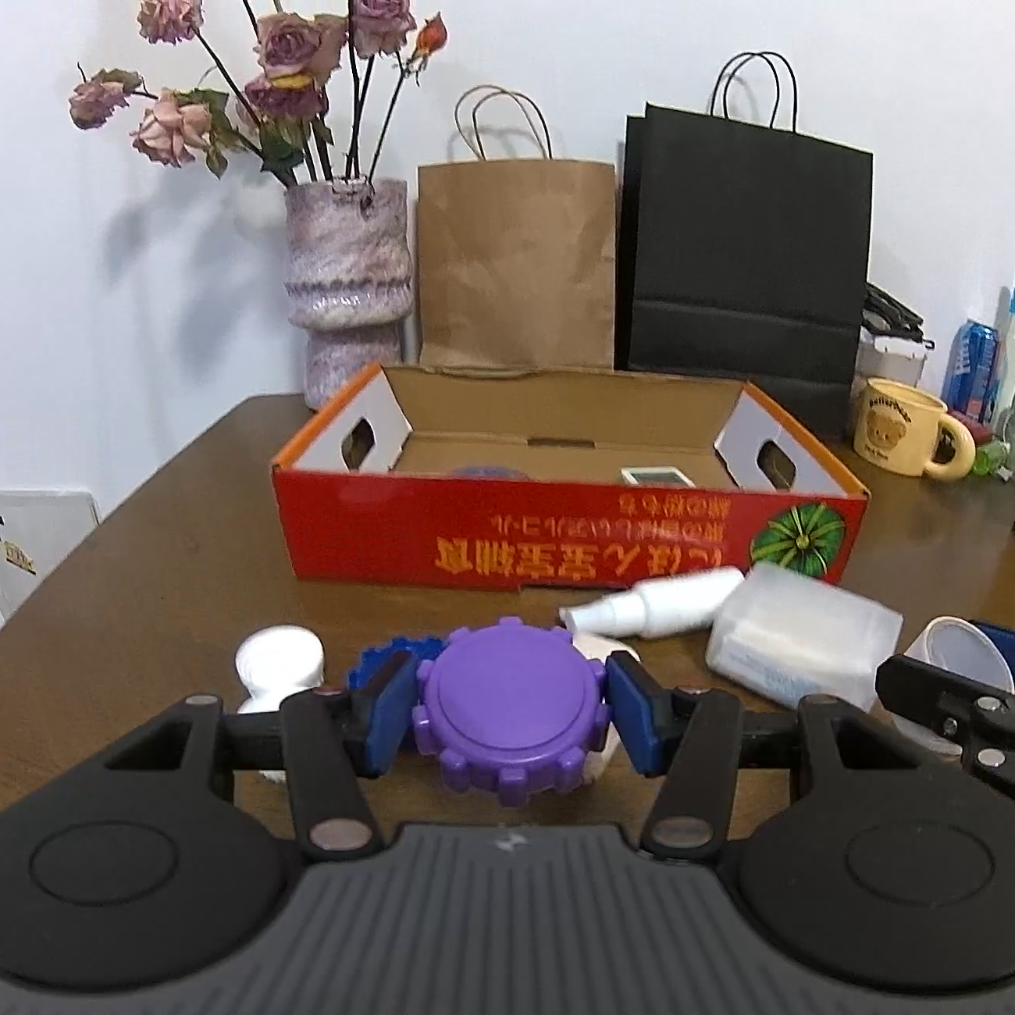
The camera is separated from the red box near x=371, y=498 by 29.4cm.
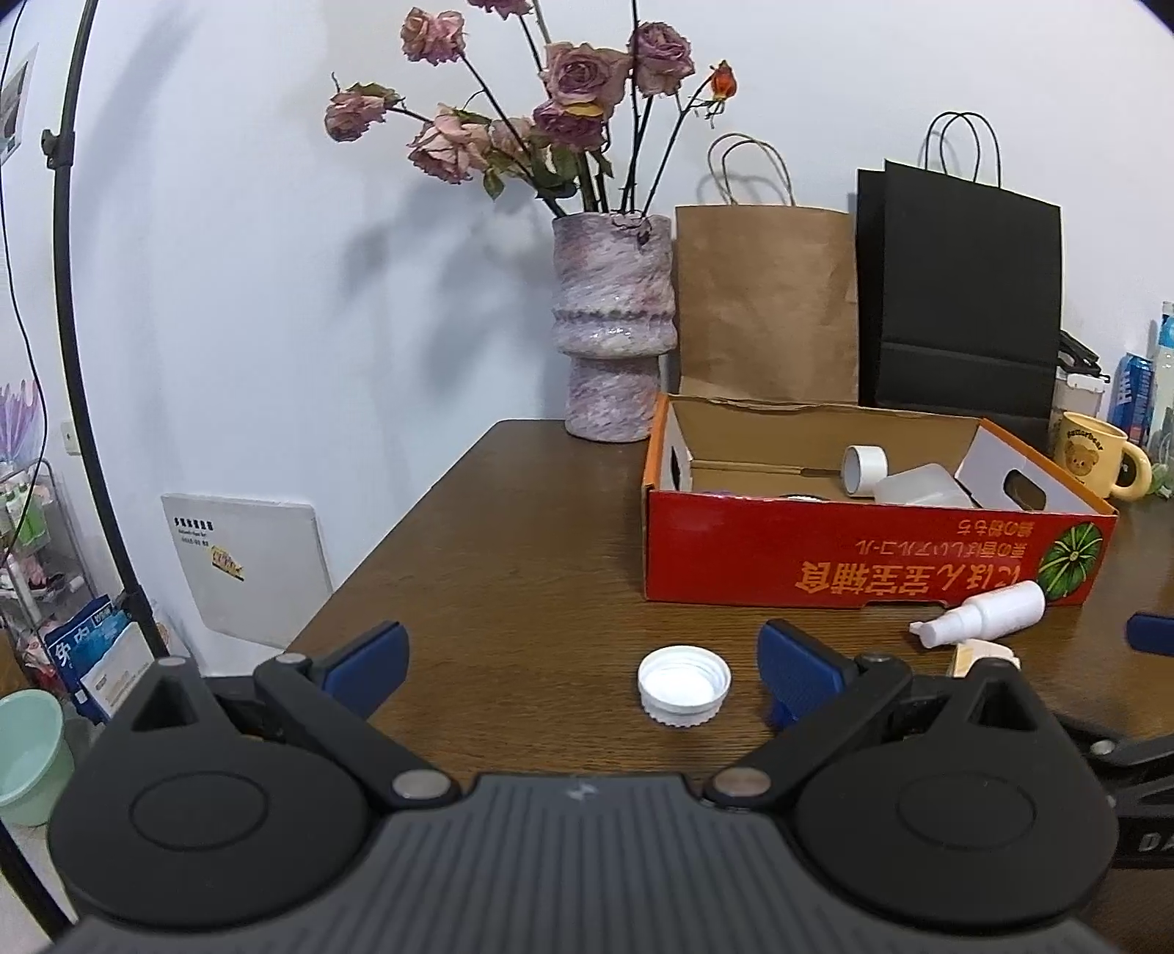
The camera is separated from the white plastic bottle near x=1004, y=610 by 23.8cm.
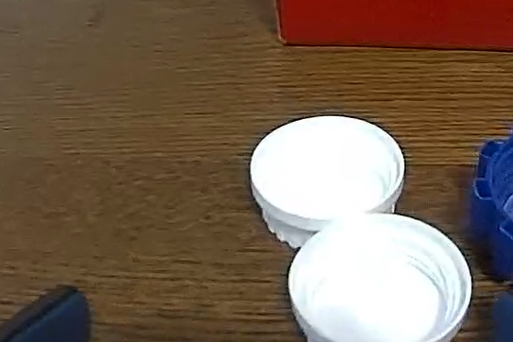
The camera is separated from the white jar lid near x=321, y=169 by 18.8cm.
